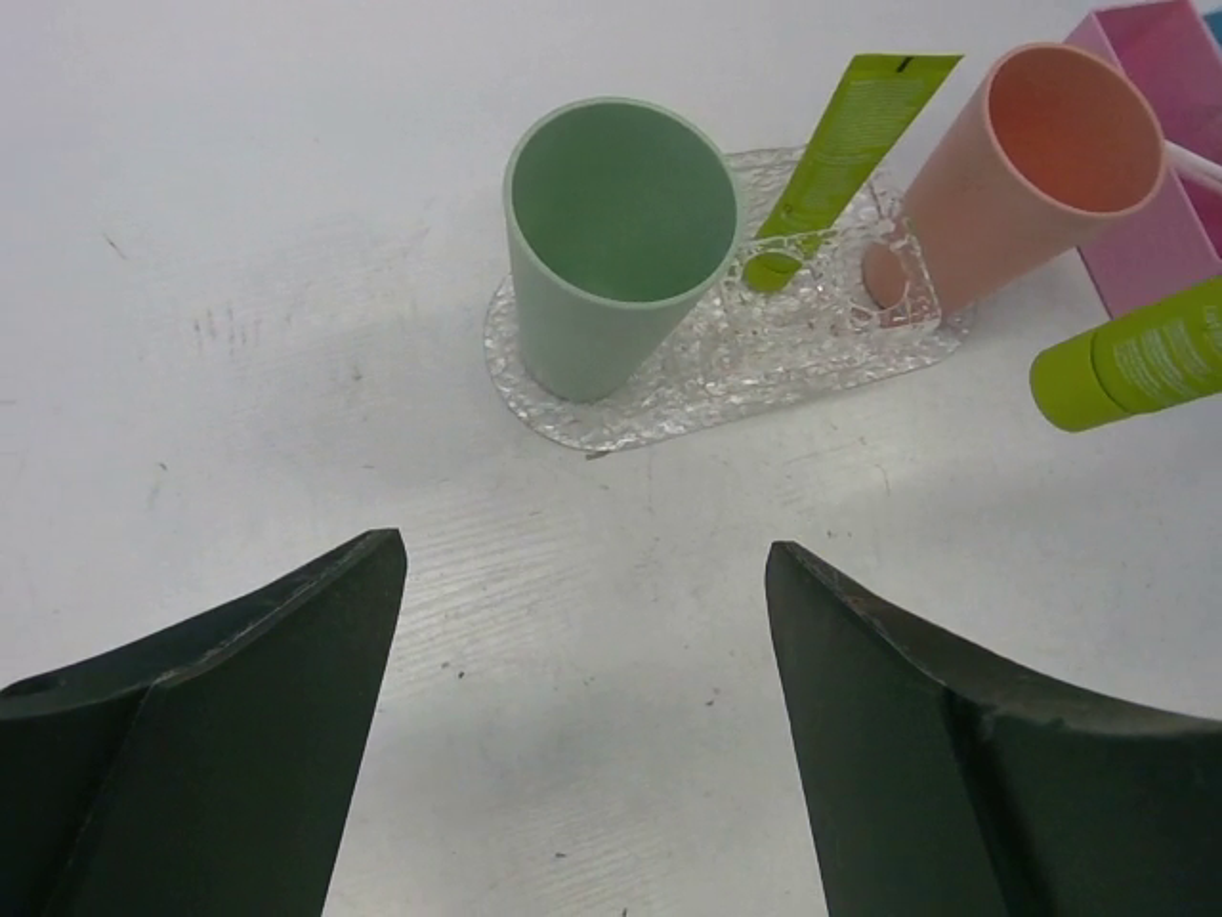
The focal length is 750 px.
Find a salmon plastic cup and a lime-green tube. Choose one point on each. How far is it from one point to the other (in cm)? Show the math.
Salmon plastic cup: pixel (1051, 153), depth ≈ 36.3 cm
Lime-green tube: pixel (1148, 362), depth ≈ 20.3 cm
Gap in the image plane ≈ 14.2 cm
Depth gap = 36.3 − 20.3 = 16.0 cm
Distance = √(gap in the image plane² + depth gap²) = √(14.2² + 16.0²) = 21.4 cm
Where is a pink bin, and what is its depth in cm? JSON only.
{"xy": [1165, 249], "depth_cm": 41.3}
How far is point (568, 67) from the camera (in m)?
0.435
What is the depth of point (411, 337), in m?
0.377
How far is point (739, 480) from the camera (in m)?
0.389
